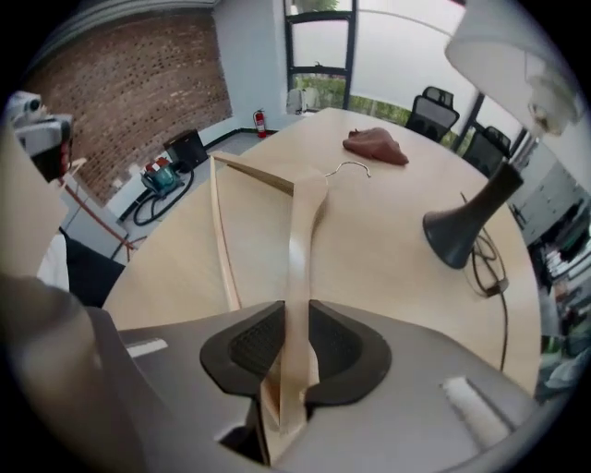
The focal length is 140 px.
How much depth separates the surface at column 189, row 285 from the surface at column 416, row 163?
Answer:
13 centimetres
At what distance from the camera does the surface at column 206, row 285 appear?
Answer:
12 centimetres
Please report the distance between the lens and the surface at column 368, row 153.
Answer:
24 centimetres
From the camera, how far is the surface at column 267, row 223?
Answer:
15 centimetres
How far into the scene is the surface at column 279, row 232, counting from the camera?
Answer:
15 centimetres
